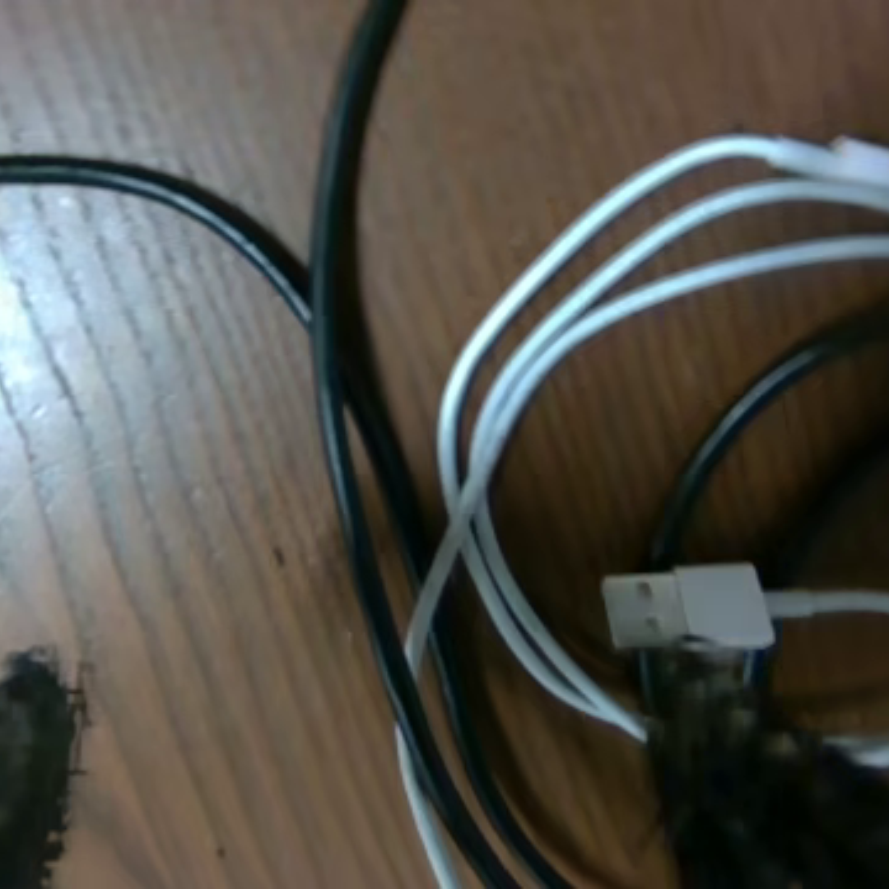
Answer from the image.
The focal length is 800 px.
Would the gripper have to move left or right to meet the white connector located at <697, 603>?
Answer: right
How far is it, along the gripper's heading, from the fingertips to the white connector located at <697, 603>? A rough figure will do.
Answer: 40 mm
